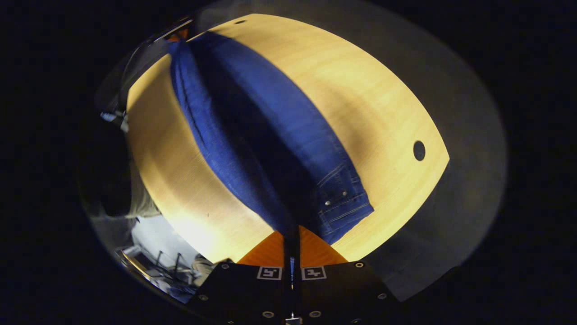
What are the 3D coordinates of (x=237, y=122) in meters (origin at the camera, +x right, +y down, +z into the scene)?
(-0.082, -0.079, 0.210)

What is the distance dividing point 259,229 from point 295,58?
1.221 feet

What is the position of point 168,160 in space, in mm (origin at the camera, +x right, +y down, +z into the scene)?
(-235, -13, 209)

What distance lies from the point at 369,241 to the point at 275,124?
0.329m

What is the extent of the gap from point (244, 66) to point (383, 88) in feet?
0.949

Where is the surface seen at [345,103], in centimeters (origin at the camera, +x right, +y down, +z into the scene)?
(10.0, -12.5, 21.8)

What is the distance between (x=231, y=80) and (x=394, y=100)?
33.4cm

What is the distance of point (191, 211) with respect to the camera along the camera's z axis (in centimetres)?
22.1

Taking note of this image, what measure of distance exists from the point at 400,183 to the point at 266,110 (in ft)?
1.002

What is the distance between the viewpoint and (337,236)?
22.6cm

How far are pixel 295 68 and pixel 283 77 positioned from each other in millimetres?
35

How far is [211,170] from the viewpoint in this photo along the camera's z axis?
0.216 m

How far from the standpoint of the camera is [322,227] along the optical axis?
0.219 meters

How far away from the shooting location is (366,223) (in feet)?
0.774

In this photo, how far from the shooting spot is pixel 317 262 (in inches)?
3.01

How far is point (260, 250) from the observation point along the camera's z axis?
0.312ft

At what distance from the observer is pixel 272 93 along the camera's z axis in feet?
0.690

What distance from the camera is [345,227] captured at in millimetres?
226
